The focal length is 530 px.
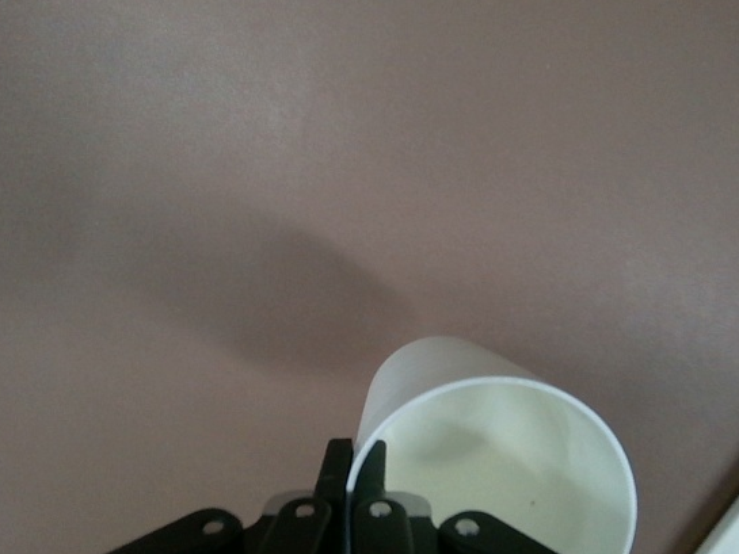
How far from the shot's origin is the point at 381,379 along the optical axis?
19.0cm

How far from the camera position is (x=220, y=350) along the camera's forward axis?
0.284 m

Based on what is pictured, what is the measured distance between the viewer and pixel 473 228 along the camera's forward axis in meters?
0.268

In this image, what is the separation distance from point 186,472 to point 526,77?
0.278m

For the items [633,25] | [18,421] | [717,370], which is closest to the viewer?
[633,25]

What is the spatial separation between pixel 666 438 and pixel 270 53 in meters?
0.290

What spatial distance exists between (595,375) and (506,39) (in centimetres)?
17.8

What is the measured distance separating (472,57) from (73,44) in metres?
0.195

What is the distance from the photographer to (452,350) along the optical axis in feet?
0.622

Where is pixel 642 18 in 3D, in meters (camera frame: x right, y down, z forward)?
(0.131, -0.124, 0.248)

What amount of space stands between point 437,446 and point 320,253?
115 millimetres

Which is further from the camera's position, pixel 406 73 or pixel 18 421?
pixel 18 421

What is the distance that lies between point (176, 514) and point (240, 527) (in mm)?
220

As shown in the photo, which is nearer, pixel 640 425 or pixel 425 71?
pixel 425 71

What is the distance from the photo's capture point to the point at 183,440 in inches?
11.54

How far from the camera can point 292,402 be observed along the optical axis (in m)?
0.286

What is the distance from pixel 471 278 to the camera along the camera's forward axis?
271 mm

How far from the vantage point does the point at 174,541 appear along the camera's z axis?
0.346ft

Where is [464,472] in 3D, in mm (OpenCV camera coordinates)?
(37, 75, 199)

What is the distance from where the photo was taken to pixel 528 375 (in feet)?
0.471

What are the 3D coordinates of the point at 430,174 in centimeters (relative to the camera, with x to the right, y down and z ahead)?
(3.1, -5.2, 26.5)

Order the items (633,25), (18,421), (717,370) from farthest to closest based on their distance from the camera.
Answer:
1. (18,421)
2. (717,370)
3. (633,25)

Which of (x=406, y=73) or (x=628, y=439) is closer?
(x=406, y=73)
